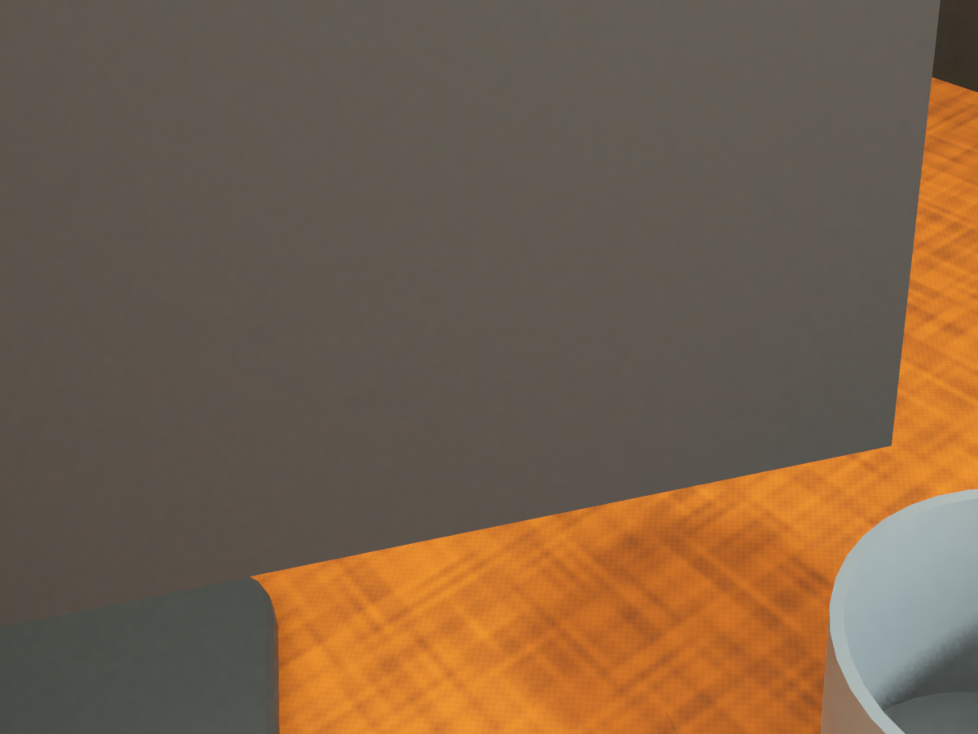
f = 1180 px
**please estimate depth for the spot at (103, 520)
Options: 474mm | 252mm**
252mm

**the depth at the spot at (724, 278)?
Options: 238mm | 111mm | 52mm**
238mm

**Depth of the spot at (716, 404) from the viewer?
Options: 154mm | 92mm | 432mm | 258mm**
258mm

